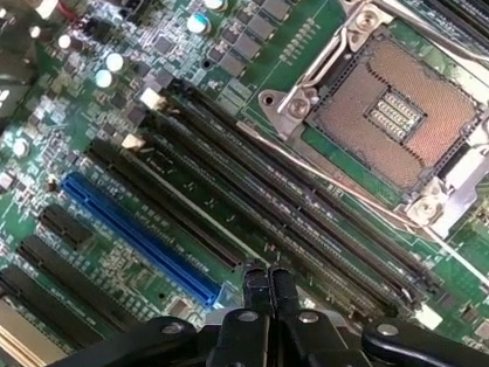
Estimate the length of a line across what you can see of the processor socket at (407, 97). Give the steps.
True span ≈ 7.7 cm
Opposite edges: (350, 192), (445, 35)
Span in pixels = √((445 - 350)² + (192 - 35)²) = 184 px
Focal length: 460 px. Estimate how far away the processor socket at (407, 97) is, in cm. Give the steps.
Depth = focal length · true span / span in pixels = 460 · 7.7 / 184 = 19.2 cm
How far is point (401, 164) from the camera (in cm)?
19.9
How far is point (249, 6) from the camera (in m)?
0.204
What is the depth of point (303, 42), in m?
0.202
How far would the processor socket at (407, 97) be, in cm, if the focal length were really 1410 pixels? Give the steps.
Depth = focal length · true span / span in pixels = 1410 · 7.7 / 184 = 59.0 cm
